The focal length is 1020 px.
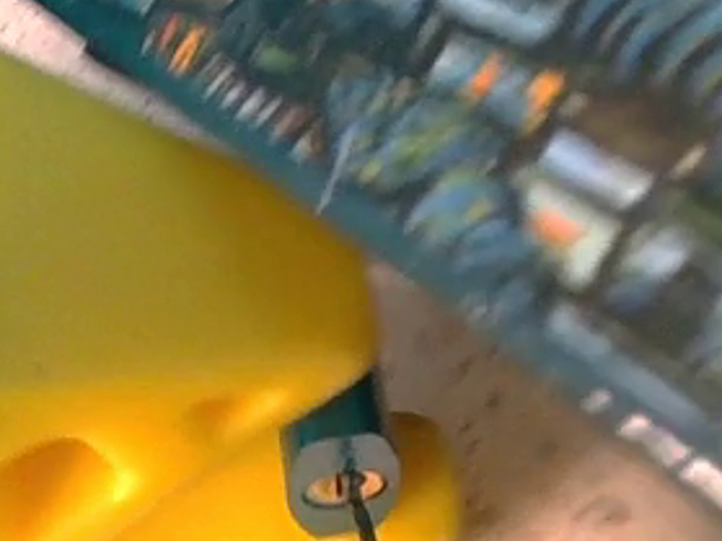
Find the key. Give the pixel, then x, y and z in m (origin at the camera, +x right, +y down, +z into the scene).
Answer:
(368, 537), at (0.001, 0.025, 0.095)

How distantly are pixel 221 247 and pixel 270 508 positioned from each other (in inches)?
1.96

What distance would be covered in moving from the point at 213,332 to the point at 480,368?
0.259 feet

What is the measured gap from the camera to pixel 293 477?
0.111 meters

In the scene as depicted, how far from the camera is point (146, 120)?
7.9cm

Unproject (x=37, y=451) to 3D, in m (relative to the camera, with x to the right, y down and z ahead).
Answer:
(-0.024, 0.013, 0.075)

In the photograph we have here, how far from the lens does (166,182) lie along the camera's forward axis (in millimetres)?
77

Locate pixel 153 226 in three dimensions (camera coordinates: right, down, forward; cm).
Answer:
(-1.5, -0.3, 7.4)

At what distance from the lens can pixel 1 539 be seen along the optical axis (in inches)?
2.75

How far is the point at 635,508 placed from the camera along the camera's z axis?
124 mm

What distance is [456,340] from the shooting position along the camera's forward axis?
0.149m

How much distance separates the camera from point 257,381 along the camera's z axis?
74mm

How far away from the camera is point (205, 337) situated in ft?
0.232
